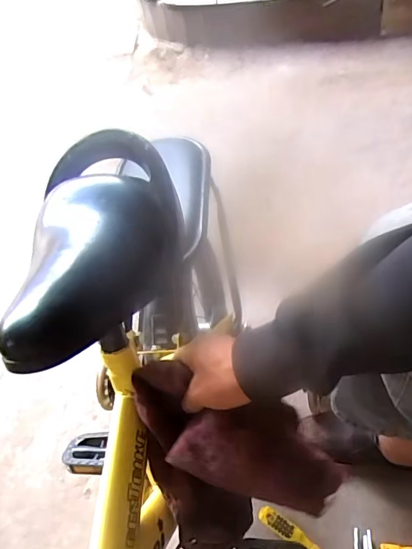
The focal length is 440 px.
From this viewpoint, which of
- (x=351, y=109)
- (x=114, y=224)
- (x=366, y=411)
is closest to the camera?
(x=114, y=224)

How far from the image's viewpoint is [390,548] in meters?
0.560

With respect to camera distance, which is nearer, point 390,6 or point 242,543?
point 242,543

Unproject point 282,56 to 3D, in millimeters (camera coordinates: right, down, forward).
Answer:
(323, -873, 1903)

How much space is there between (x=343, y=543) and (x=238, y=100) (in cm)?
160.5

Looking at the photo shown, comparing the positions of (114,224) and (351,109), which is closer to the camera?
(114,224)

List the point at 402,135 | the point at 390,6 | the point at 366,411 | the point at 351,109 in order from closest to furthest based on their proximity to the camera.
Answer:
the point at 366,411
the point at 402,135
the point at 351,109
the point at 390,6

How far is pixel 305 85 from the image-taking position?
5.832 ft

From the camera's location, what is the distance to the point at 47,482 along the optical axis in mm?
777

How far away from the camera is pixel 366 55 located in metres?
1.822

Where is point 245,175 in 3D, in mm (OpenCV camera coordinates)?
(114, -266, 1256)

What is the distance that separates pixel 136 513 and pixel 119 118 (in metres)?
1.779

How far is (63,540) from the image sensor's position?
699 millimetres

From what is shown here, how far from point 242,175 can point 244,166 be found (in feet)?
0.275

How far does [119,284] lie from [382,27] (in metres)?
1.936

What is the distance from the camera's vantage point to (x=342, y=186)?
4.093ft

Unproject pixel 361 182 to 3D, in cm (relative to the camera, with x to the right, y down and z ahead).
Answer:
(44.5, -25.6, 125.5)

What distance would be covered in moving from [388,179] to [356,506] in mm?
936

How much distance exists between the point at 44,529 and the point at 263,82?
1710mm

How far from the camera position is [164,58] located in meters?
2.014

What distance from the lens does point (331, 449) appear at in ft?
2.161

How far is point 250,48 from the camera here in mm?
1998

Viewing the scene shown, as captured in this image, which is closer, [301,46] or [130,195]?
[130,195]
